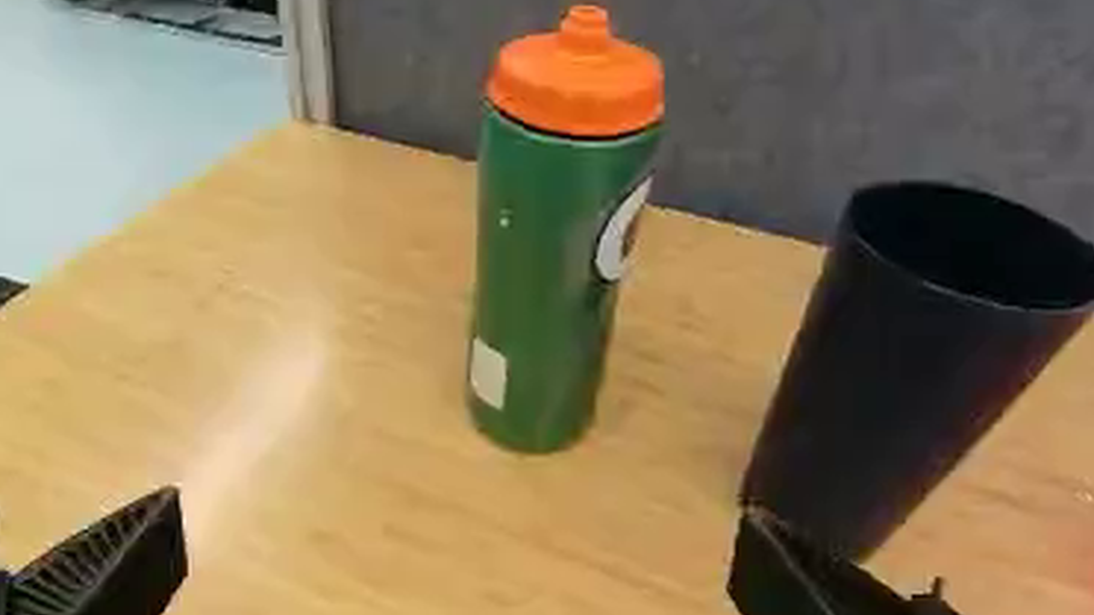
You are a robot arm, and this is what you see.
[request] would the green bottle at (577, 95) be more than 8 centimeters across
Write 1 for yes and 0 for no.
[reply] 0
[request] What's the physical length of the green bottle at (577, 95)? Use centimetres.
[reply] Approx. 21.9 centimeters
[request] What is the depth value of the green bottle at (577, 95)? Use centimetres.
[reply] Approx. 26.2 centimeters
[request] Along the viewing direction, how far away is the tall black cup at (883, 401)? Use centimetres.
[reply] Approx. 27.0 centimeters
